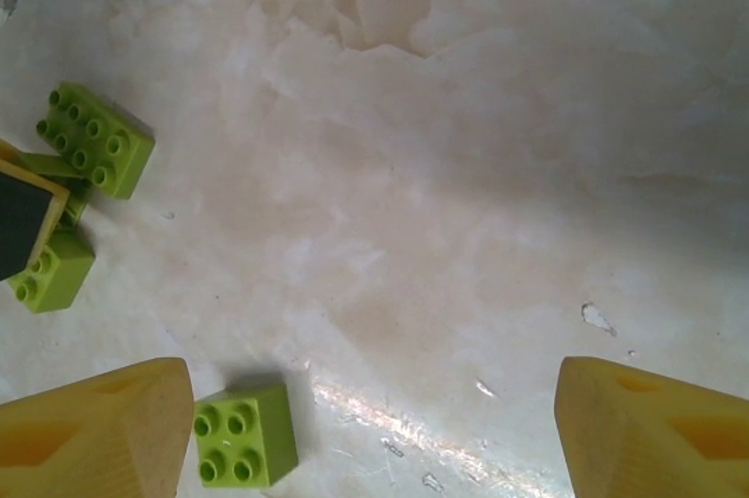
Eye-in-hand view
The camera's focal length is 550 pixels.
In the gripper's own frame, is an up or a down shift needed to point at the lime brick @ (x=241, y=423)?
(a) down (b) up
(a) down
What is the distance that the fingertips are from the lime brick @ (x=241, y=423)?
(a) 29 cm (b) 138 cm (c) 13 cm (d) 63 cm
(c) 13 cm
